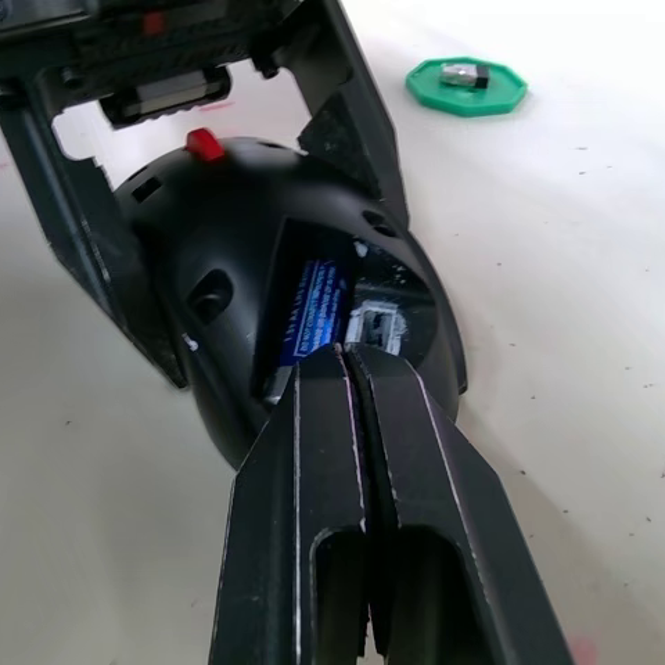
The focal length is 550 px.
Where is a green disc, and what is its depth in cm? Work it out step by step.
Position in the image: (504, 90)
Edge pixels: (410, 72), (519, 100)
Span in the image = sqrt((519 - 410)**2 + (100 - 72)**2) = 113 px
Real span ~ 4.3 cm
Distance from the camera = focal length * real span / span in the image = 550 * 4.3 / 113 = 20.9 cm
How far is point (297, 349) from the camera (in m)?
0.101
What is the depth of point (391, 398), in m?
0.075
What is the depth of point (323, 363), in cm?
9.2
